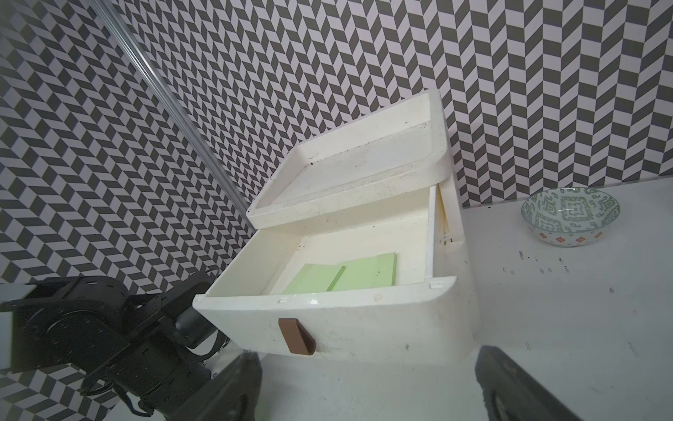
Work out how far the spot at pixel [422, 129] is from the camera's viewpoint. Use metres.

0.340

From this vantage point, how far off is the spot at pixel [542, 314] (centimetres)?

30.2

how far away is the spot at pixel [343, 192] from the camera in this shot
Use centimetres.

25.9

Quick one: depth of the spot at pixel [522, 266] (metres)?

0.367

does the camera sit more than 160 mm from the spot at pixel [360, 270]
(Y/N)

Y

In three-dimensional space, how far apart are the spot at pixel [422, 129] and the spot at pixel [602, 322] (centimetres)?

31.5

